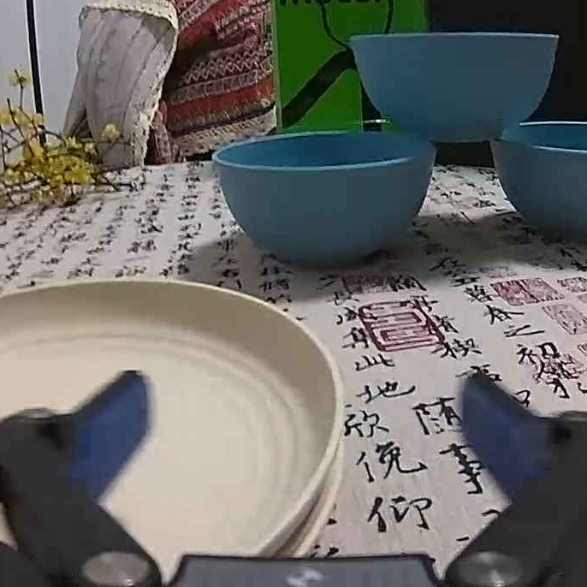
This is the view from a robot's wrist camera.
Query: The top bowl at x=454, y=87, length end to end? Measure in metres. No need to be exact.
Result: 0.13
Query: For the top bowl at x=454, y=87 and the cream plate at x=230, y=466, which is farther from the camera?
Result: top bowl
